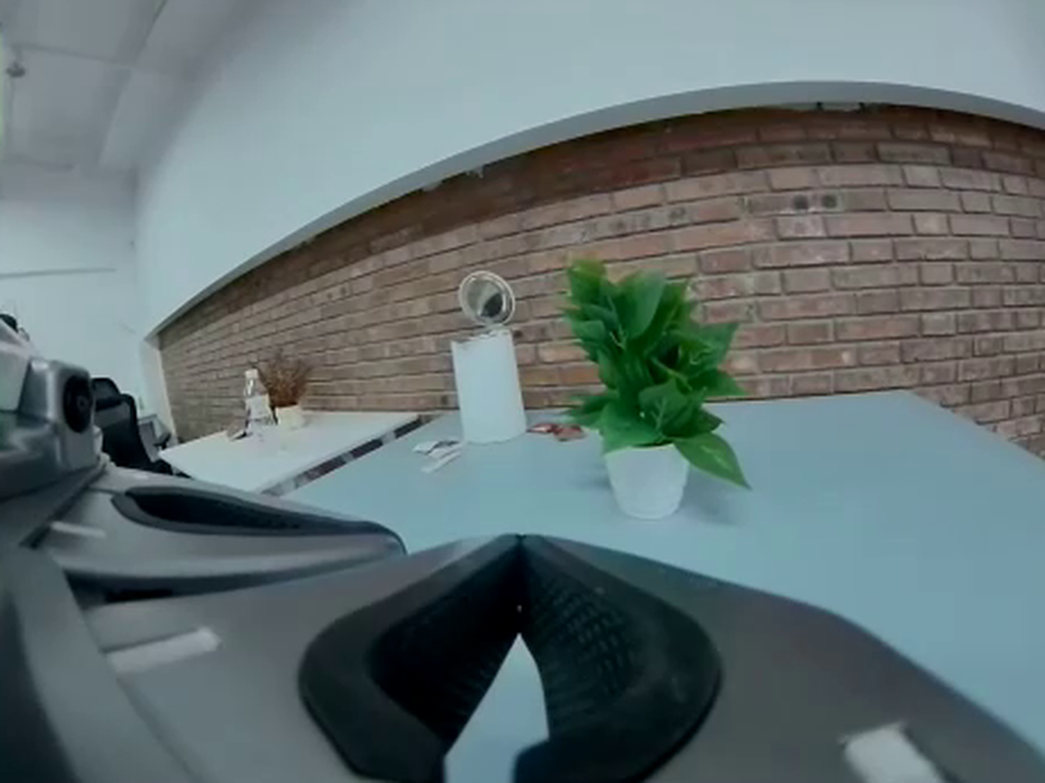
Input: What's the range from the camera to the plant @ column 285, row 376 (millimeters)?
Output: It's roughly 961 millimeters from the lens.
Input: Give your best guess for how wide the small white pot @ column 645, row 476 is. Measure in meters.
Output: roughly 0.078 meters
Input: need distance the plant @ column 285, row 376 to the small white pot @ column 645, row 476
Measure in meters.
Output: That's roughly 1.075 meters.
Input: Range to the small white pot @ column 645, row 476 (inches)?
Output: Roughly 13.2 inches.
